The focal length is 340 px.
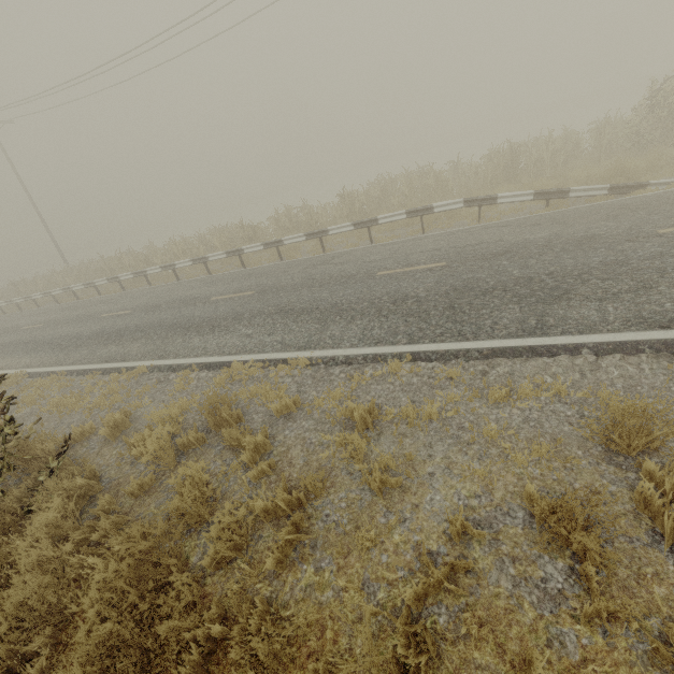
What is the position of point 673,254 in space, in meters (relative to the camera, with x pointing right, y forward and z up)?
(5.83, 5.91, 1.44)

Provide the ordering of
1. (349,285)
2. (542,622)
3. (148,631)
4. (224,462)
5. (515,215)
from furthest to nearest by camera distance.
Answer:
(515,215) > (349,285) > (224,462) > (148,631) > (542,622)

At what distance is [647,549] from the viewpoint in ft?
8.75

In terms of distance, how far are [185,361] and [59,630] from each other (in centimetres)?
504

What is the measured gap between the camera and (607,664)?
2.26m

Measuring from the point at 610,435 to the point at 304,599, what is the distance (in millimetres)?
3272

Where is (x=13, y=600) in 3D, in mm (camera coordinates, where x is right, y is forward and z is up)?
(-3213, 3443, -2615)

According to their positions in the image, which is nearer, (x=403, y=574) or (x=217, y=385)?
(x=403, y=574)

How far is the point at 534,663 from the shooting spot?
7.22 ft

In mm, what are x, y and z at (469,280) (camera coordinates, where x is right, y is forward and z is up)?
(2819, 7302, 1218)

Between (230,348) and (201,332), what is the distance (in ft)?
5.96

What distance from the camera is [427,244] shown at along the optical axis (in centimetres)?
1049

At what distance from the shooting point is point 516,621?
2.56 m

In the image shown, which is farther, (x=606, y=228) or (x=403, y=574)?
(x=606, y=228)

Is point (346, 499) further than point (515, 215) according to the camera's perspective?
No

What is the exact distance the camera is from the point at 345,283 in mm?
9273

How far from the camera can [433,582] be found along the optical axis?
273 centimetres

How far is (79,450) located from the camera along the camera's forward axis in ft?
20.3

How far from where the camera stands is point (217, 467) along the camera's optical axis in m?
4.82

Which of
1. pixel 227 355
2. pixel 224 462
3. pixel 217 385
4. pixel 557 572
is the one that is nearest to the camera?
pixel 557 572
